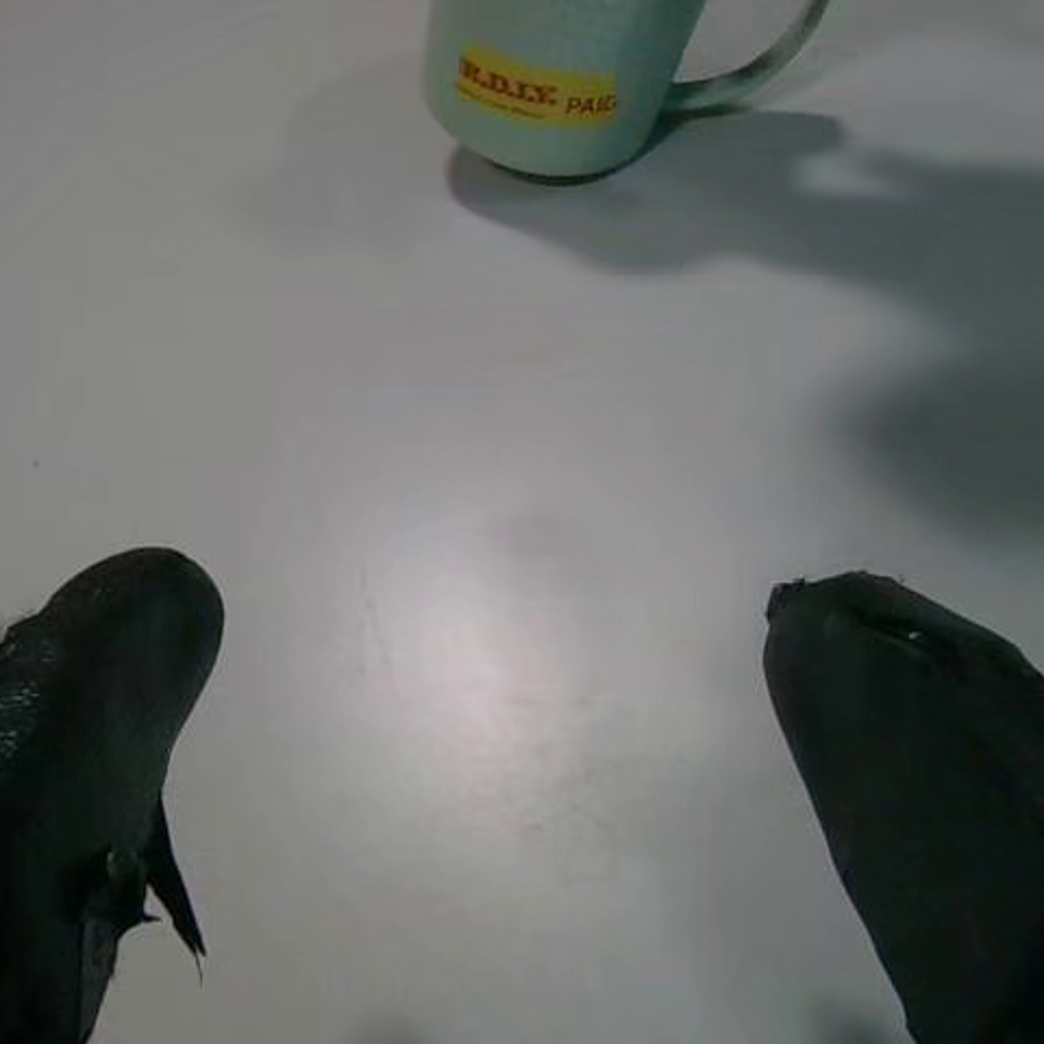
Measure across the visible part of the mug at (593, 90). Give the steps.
True size: about 9.9 cm
Edges: (427, 90), (753, 90)
Size in the image = 753 - 427 = 326 px
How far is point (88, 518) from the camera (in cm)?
23.7
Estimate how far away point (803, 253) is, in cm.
24.2
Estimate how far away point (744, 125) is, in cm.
27.1
